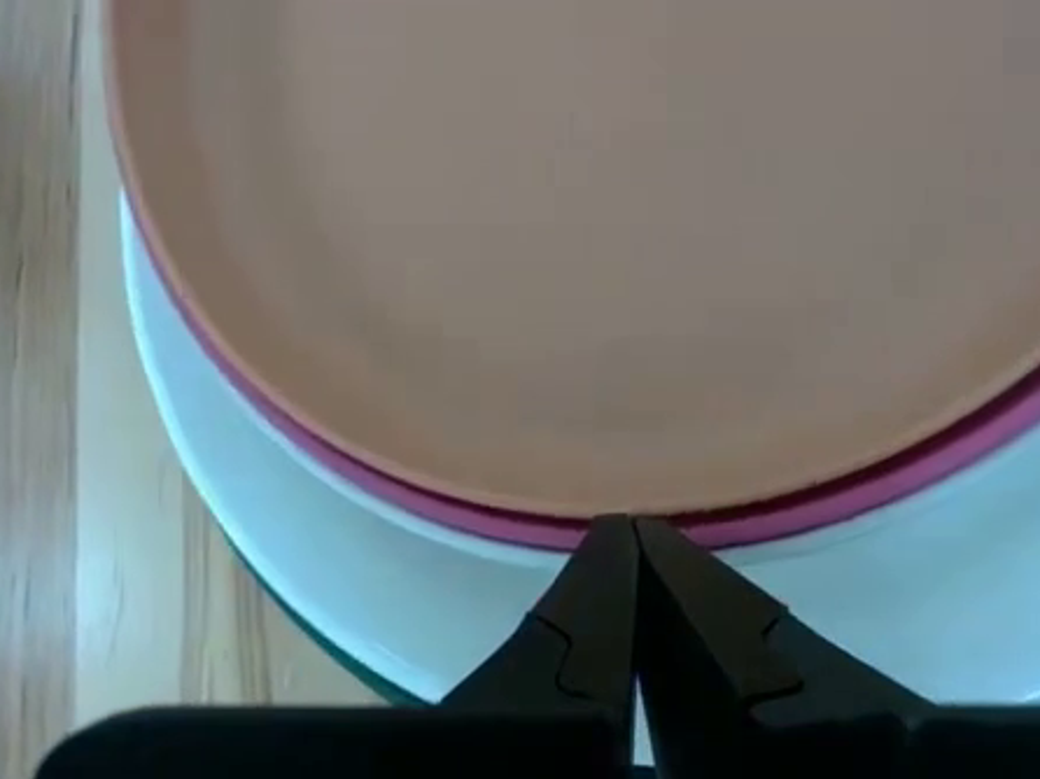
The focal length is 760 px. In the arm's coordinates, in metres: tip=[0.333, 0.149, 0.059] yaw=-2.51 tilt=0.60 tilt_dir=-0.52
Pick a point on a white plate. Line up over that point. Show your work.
White plate: pixel (1017, 581)
Going straight down, the gripper lands at: (655, 552)
Offset right in the picture ~ 0.055 m
Offset up in the picture ~ -0.006 m
Picture right, in the arm's axes = (cos(yaw), sin(yaw)) = (cos(-2.51), sin(-2.51)) = (-0.807, -0.590)
Picture up, in the arm's axes = (-sin(yaw), cos(yaw)) = (0.590, -0.807)
Move = offset right * picture right + offset up * picture up = 0.055 * (-0.807, -0.590) + (-0.006) * (0.590, -0.807) = (-0.048, -0.028) m
New position = tip + move = (0.333, 0.149) + (-0.048, -0.028) = (0.285, 0.121) m
Distance to move = sqrt((-0.048)**2 + (-0.028)**2) = 0.056 m
Lined up already (within 0.02 m)? 0.056 >= 0.02, so no
